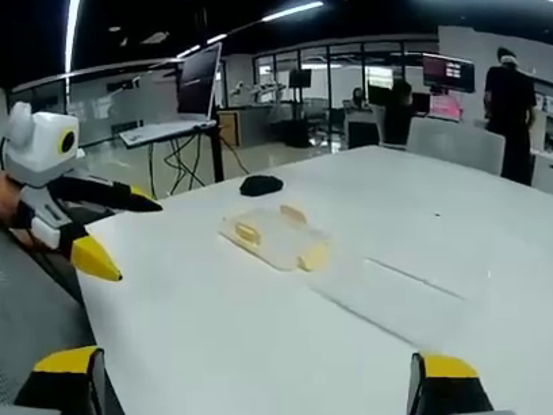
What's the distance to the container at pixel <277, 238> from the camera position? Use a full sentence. The camera sees the container at pixel <277, 238> at a depth of 445 millimeters.
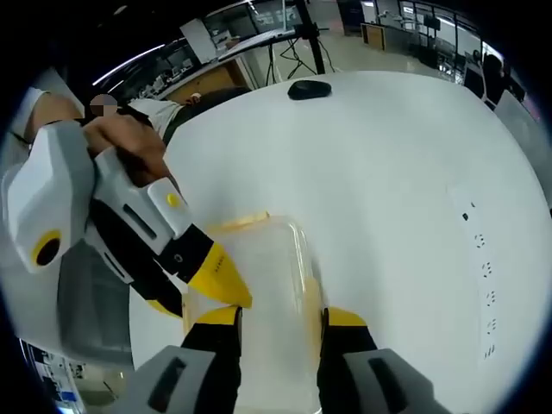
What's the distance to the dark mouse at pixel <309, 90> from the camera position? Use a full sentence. The camera sees the dark mouse at pixel <309, 90> at a depth of 330 millimeters.
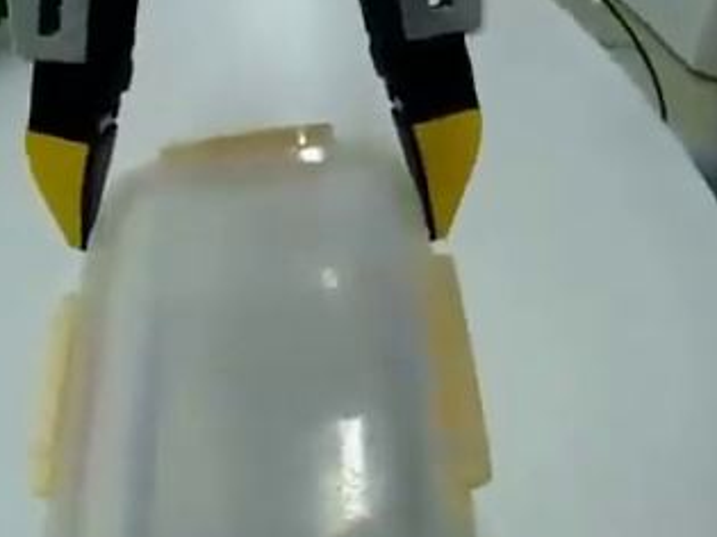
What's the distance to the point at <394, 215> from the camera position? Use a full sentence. The camera sees the point at <394, 215> at a depth of 194 millimeters.
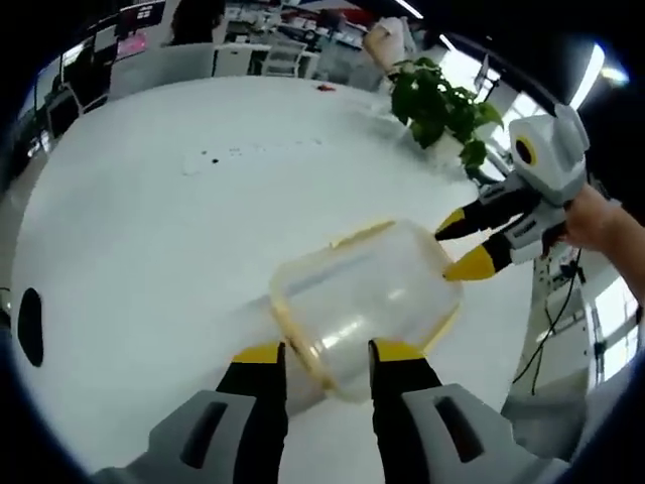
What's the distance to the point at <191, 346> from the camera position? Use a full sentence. The camera sees the point at <191, 346> at a depth of 142 millimeters.
